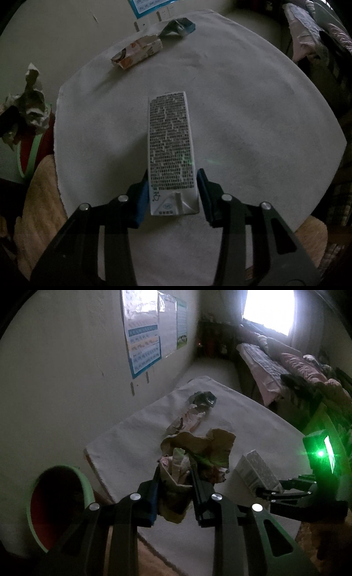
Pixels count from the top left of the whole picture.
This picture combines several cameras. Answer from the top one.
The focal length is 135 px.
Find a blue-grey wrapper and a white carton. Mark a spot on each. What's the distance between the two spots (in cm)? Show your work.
Blue-grey wrapper: pixel (180, 26), depth ≈ 20.1 cm
White carton: pixel (170, 141), depth ≈ 10.7 cm
Gap across the image ≈ 22.7 cm
Depth gap = 20.1 - 10.7 = 9.4 cm
Distance = √(gap across the image² + depth gap²) = √(22.7² + 9.4²) = 24.6 cm
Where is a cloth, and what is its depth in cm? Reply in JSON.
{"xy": [252, 109], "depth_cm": 15.1}
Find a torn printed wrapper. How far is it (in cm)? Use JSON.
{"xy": [136, 52], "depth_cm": 19.6}
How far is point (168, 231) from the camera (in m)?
0.123
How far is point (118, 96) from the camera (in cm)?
19.8
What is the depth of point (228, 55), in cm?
18.9
